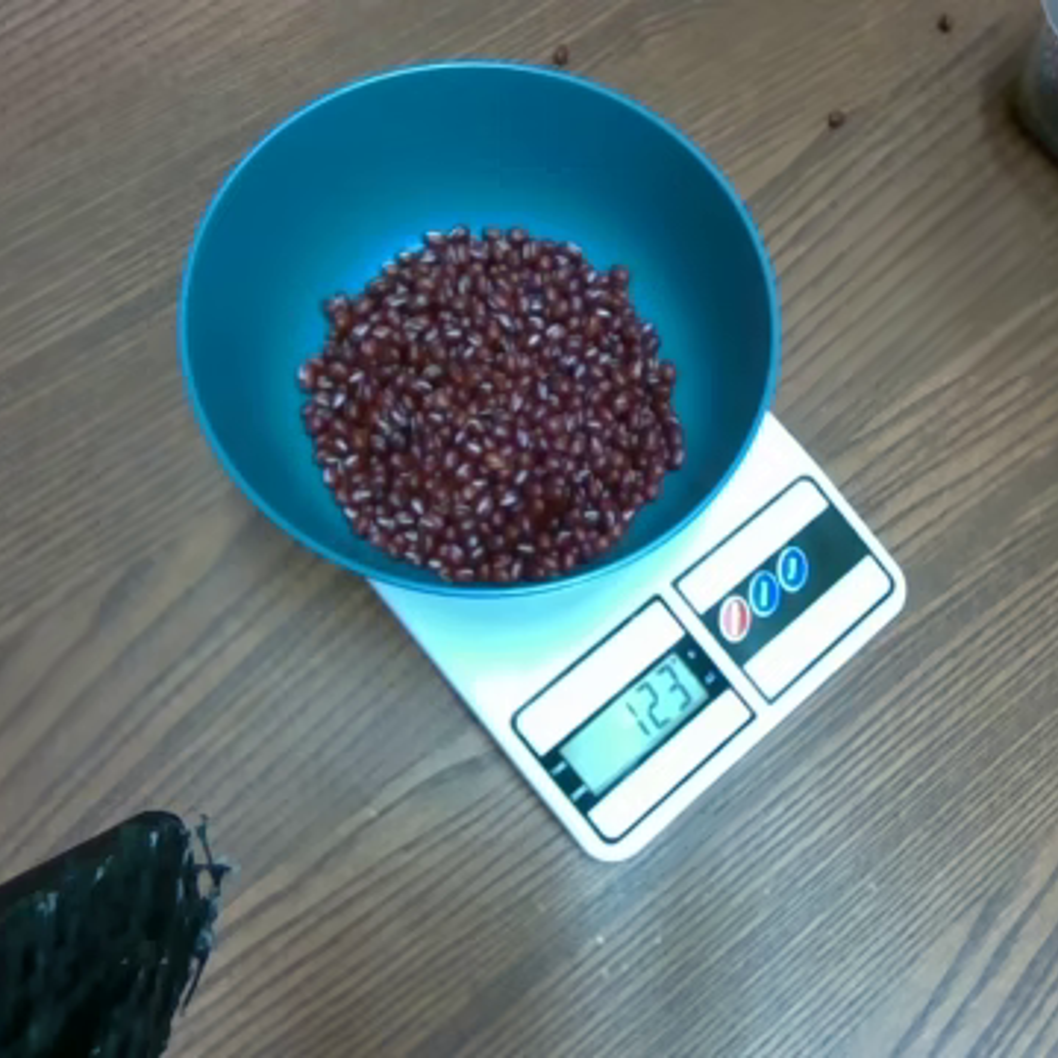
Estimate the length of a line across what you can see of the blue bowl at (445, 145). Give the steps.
Real size ≈ 16.6 cm
Opposite edges: (180, 329), (777, 329)
Size in the image = 777 − 180 = 597 px
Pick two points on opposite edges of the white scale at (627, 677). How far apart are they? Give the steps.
Real size ≈ 15.1 cm
Opposite edges: (491, 732), (818, 468)
Size in the image = √((818 − 491)² + (732 − 468)²) = 420 px
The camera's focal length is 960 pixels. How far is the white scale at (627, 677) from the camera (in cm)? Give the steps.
Depth = focal length × real size ÷ size in the image = 960 × 15.1 ÷ 420 = 34.5 cm
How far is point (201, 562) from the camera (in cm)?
33.8
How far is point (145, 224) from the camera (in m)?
0.372
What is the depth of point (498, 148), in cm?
32.0
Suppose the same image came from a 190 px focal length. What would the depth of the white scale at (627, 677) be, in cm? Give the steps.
Depth = focal length × real size ÷ size in the image = 190 × 15.1 ÷ 420 = 6.8 cm
